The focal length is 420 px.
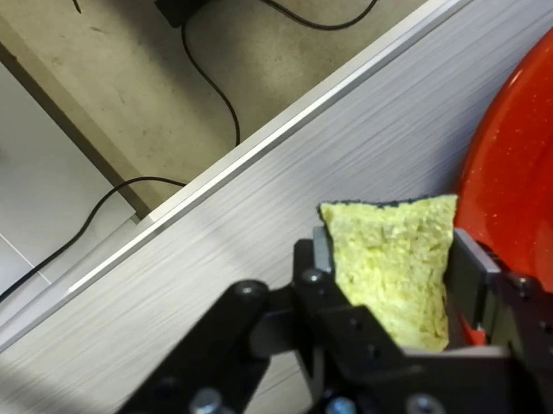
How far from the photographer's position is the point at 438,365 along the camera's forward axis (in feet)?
0.301

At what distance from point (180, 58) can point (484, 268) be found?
1.064 m

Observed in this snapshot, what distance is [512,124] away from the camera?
0.568ft

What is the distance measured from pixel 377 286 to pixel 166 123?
1.053m

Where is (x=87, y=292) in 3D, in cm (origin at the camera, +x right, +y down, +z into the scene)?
(-10.3, 4.7, 23.9)

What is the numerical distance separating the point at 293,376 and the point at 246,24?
96.9cm

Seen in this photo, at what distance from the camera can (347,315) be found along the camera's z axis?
0.100 m

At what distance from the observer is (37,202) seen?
2.801ft

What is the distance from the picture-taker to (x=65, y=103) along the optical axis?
112.6 cm

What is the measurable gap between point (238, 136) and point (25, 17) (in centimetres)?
57.5

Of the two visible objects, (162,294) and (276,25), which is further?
(276,25)

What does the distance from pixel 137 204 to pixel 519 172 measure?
108.8 cm

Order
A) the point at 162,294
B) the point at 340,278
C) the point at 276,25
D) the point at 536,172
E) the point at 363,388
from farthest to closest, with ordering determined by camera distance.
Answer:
the point at 276,25
the point at 162,294
the point at 536,172
the point at 340,278
the point at 363,388

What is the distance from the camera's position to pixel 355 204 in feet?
0.517

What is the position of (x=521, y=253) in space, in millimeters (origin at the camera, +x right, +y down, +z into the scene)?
(120, 23, 200)

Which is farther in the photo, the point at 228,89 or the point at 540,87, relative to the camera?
the point at 228,89

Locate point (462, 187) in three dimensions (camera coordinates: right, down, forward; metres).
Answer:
(0.083, -0.009, 0.183)

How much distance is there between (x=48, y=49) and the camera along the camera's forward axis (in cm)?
108.7

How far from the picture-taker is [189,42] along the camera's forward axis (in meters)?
1.062

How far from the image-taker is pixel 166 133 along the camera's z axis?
113.3 centimetres

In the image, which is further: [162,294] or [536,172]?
[162,294]

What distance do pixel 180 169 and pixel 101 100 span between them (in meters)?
0.260

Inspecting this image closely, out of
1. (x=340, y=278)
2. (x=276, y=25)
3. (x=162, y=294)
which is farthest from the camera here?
(x=276, y=25)
